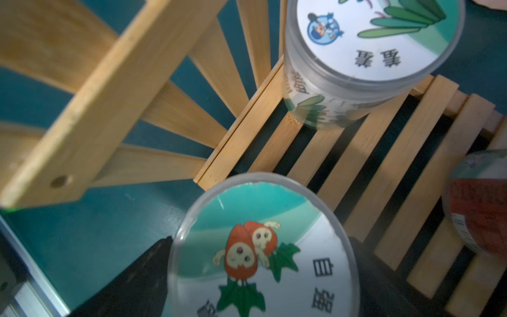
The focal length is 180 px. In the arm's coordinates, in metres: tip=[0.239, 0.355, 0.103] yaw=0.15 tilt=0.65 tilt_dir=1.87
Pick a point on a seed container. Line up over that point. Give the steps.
Seed container: at (263, 246)
Going straight down, the gripper lands at: (254, 250)
Gap right in the picture ≈ 0.005 m
Gap up in the picture ≈ 0.009 m
Picture right, in the arm's axes = (cos(yaw), sin(yaw)) = (cos(0.15), sin(0.15)) = (0.989, 0.149)
Picture up, in the arm's axes = (-sin(yaw), cos(yaw)) = (-0.149, 0.989)
Move = gap right × picture right + gap up × picture up = 0.005 × (0.989, 0.149) + 0.009 × (-0.149, 0.989) = (0.004, 0.010) m
Goal = tip + move = (0.239, 0.355) + (0.004, 0.010) = (0.243, 0.365) m
Length of the move = √(0.004² + 0.010²) = 0.011 m
Lined up already (within 0.02 m)? 0.011 < 0.02, so yes
